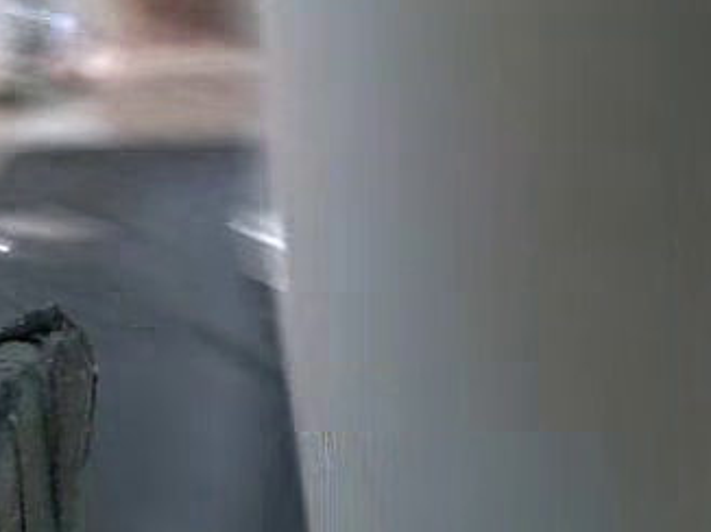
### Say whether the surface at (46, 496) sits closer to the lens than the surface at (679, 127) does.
no

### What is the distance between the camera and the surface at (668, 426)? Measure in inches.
2 inches

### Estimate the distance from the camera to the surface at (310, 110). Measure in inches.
2 inches

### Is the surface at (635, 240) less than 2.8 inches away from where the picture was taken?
yes

